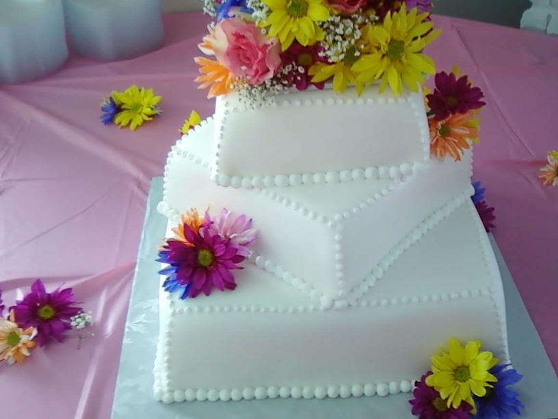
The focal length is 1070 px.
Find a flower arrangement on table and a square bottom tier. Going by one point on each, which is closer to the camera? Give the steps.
Flower arrangement on table: pixel (318, 0), depth ≈ 77.8 cm
Square bottom tier: pixel (334, 337), depth ≈ 85.5 cm
Comparison: 77.8 < 85.5
Closer to the camera: flower arrangement on table
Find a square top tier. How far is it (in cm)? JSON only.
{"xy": [318, 137], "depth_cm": 83.3}
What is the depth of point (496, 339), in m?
0.88
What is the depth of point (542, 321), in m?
0.95
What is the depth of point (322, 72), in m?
0.81
